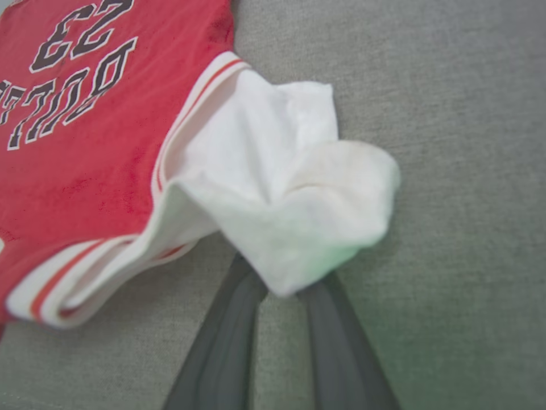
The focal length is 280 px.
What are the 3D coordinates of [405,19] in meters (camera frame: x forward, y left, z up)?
(0.135, -0.067, 0.093)

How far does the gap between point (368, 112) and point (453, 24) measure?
63 millimetres

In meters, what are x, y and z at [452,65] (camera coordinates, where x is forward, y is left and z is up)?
(0.119, -0.080, 0.062)

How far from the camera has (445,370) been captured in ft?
0.29

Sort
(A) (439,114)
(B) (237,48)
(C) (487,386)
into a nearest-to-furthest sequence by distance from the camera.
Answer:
(C) (487,386), (A) (439,114), (B) (237,48)

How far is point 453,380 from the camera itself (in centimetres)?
8.7

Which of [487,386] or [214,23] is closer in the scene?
[487,386]

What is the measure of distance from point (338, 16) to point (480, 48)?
0.07m

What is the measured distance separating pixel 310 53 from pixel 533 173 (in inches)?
4.39

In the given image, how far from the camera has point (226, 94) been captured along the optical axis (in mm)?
134

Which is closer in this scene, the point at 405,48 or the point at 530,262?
the point at 530,262

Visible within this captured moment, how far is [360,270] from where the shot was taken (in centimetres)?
10.3

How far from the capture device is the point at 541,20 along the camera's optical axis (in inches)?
4.56

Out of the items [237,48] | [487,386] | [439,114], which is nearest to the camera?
[487,386]

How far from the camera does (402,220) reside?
0.342ft

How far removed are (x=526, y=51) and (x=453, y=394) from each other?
0.463ft

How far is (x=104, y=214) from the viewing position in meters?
0.14

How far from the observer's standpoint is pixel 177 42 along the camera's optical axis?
6.66 inches

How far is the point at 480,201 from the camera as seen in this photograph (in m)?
0.10

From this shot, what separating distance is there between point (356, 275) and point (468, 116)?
0.261 ft

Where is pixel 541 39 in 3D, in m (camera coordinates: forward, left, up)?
(0.112, -0.118, 0.073)

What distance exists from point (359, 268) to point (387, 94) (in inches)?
3.09

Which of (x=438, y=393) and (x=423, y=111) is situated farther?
(x=423, y=111)
